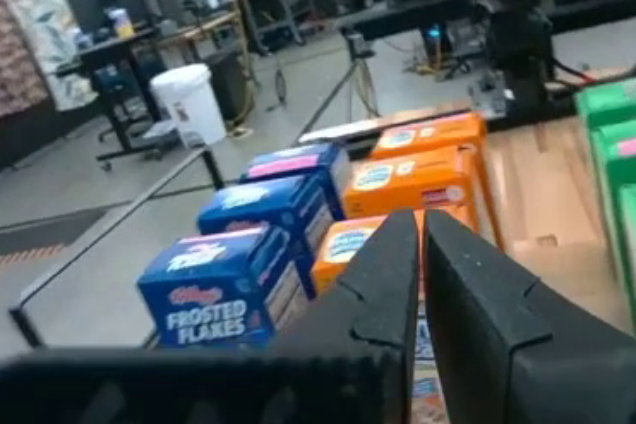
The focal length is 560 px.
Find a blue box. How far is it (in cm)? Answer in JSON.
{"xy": [220, 284], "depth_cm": 27.9}
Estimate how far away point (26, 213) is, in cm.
414.1
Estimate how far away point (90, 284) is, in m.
2.767
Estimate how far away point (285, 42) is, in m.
5.822
